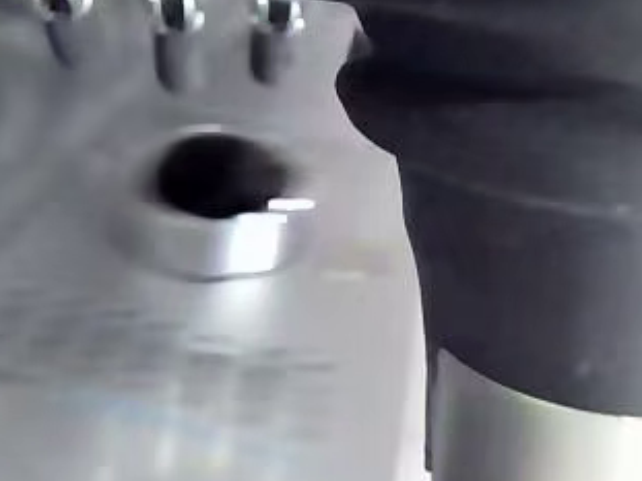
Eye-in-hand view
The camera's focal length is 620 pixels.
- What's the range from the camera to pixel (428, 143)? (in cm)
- The camera is 6.5 centimetres from pixel (428, 143).
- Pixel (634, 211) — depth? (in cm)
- Around 5.8 centimetres.
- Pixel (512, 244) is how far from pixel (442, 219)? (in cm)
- Approximately 0.8 centimetres.
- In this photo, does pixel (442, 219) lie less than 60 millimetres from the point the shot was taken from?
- no
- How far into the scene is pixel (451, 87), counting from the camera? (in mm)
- The depth is 63 millimetres.
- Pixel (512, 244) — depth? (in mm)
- Roughly 68 millimetres from the viewpoint.
